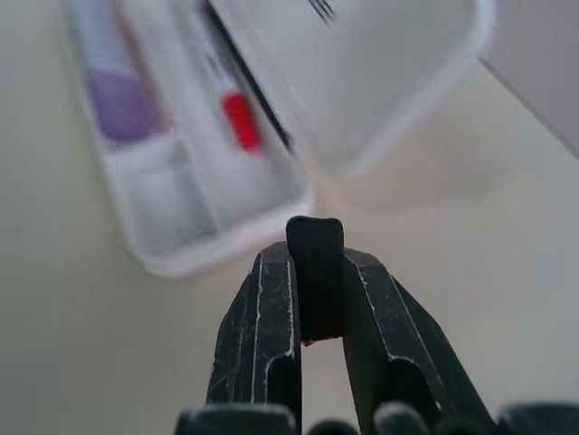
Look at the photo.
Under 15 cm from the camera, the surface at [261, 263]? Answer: yes
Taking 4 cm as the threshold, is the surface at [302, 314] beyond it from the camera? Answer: yes
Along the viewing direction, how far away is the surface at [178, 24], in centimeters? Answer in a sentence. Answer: The depth of the surface at [178, 24] is 21.8 cm.
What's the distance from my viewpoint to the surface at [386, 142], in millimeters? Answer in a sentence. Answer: The surface at [386, 142] has a depth from the camera of 140 mm.
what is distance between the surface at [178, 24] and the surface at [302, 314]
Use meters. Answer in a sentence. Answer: The surface at [302, 314] lies at a distance from the surface at [178, 24] of about 0.207 m.
